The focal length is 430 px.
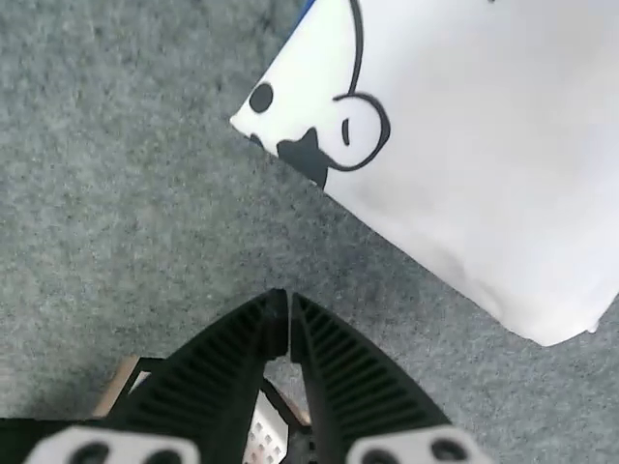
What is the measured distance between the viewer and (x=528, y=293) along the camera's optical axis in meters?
0.158

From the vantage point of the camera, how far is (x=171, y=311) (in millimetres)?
243

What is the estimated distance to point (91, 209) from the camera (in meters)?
0.219

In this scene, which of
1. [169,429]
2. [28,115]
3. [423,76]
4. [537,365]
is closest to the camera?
[169,429]

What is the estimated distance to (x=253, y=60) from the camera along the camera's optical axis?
0.626 feet

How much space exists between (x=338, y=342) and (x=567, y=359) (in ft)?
0.685

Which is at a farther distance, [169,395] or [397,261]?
[397,261]

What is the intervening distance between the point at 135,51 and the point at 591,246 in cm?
19.6

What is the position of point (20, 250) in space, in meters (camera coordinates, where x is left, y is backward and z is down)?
(0.156, -0.228, 0.009)

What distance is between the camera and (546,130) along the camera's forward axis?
0.149m

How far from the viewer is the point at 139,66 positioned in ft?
0.630

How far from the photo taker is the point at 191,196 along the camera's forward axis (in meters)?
0.216

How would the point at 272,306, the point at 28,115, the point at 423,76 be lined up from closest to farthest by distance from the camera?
the point at 272,306 < the point at 423,76 < the point at 28,115

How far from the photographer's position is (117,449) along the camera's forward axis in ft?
0.226

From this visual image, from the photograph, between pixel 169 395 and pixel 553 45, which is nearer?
pixel 169 395

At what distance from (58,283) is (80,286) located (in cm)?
1.2

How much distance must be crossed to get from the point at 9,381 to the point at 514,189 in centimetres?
29.7

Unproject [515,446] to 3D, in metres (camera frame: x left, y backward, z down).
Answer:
(-0.127, -0.284, 0.139)

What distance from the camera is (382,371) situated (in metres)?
0.097

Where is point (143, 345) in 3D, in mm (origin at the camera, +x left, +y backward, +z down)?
(101, -251, 65)

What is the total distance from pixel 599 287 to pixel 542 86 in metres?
0.072

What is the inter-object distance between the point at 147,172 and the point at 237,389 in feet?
0.487

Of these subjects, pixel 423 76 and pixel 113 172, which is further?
pixel 113 172
